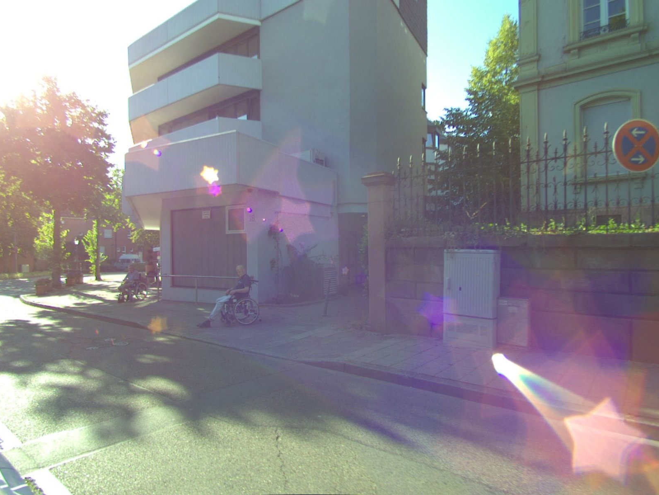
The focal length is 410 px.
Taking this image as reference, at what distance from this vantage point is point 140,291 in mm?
13797

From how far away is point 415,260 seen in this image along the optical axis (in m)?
7.21

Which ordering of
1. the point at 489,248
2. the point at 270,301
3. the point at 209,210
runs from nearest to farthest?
the point at 489,248 → the point at 270,301 → the point at 209,210

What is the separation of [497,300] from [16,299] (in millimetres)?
21067

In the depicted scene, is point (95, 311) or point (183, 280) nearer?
point (95, 311)

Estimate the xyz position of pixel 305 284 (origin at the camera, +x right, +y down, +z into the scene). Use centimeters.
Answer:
(-73, 106, 1230)

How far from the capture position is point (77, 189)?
18.0m

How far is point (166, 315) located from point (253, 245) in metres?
2.98

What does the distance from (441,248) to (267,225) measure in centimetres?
637

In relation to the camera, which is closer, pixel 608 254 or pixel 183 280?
pixel 608 254

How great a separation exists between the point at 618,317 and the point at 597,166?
684cm

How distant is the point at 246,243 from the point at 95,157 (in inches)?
448

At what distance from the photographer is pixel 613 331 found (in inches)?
216

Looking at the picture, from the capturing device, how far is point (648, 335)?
5.27m

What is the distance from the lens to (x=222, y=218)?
490 inches

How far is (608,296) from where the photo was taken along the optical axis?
217 inches

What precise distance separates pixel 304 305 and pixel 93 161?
524 inches

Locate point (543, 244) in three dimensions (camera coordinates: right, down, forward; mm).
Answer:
(3050, -38, 6021)

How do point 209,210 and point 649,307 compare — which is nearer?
point 649,307

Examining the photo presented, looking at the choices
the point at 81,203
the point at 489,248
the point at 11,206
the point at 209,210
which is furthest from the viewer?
the point at 11,206

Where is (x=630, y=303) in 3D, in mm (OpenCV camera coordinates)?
(3850, 696, 5434)

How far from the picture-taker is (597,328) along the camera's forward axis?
5622mm

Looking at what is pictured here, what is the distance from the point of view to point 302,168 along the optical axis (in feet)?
45.2
